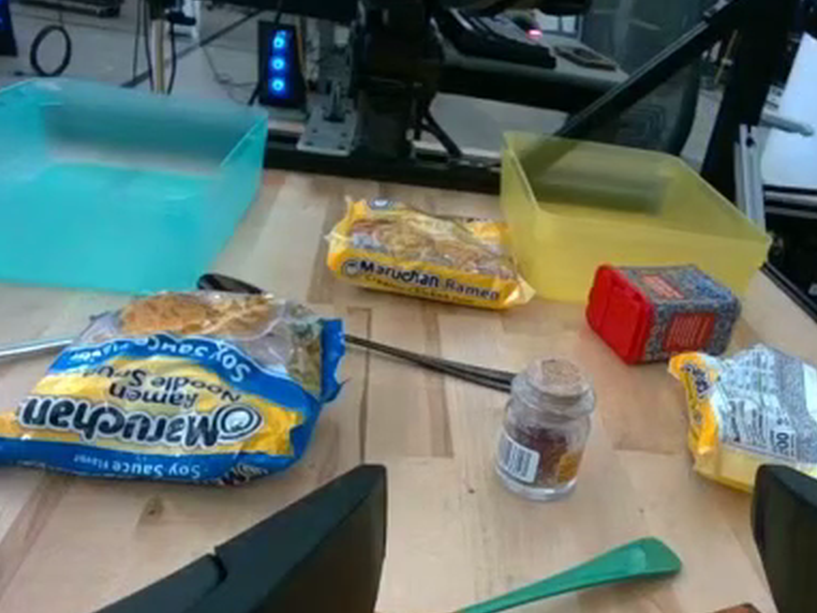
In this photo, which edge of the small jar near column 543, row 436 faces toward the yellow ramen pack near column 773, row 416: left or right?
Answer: right
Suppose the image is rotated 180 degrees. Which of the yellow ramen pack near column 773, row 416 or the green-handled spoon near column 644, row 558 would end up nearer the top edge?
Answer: the green-handled spoon
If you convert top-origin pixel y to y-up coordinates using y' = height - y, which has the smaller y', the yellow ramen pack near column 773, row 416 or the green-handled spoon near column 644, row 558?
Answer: the green-handled spoon
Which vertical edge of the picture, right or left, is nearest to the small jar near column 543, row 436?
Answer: right
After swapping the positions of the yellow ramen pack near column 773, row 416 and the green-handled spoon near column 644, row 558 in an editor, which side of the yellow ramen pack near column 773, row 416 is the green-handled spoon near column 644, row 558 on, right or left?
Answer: right
